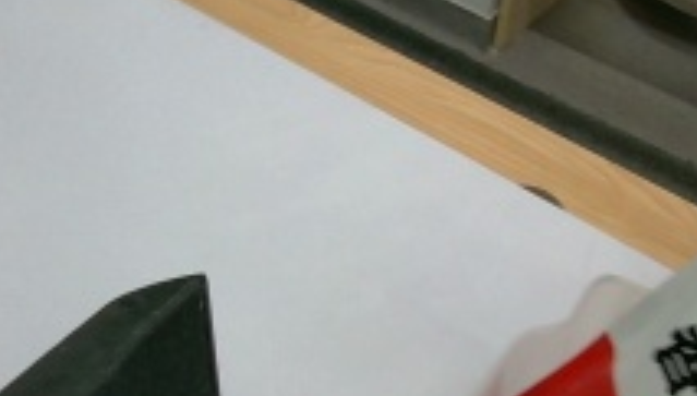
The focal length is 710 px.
What's the 3D distance the point at (459, 381) to the point at (489, 292)? [millimetres] About 60 mm
distance from camera to the point at (391, 319)? [millimetres] About 369 mm
Tell which is farther away: the point at (312, 276) or the point at (587, 129). The point at (587, 129)
Estimate the distance between the camera and the point at (489, 292). [millimetres] About 383 mm
How far does the camera sit from the point at (518, 40)? [millimetres] About 1694 mm
how far apart the point at (587, 129) and the point at (391, 319)
[millimetres] About 1225 mm
